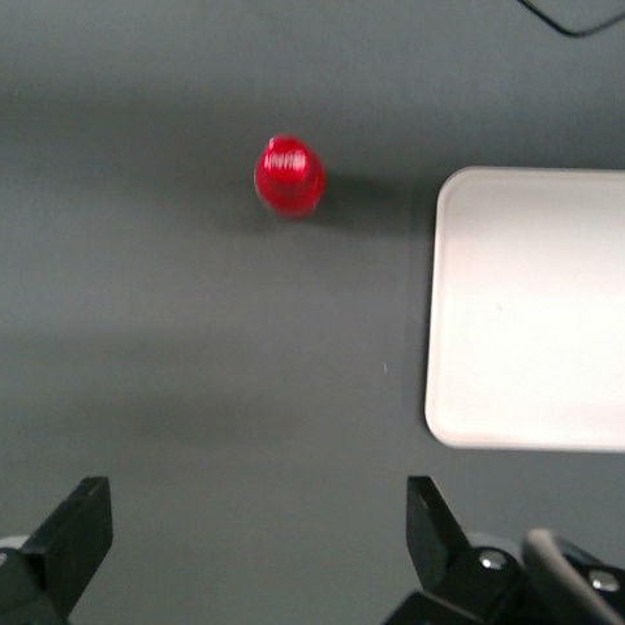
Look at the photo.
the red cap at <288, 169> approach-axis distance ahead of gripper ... 16.4 cm
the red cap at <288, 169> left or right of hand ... right
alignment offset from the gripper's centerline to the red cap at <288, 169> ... right by 1.1 cm, then up by 12.0 cm
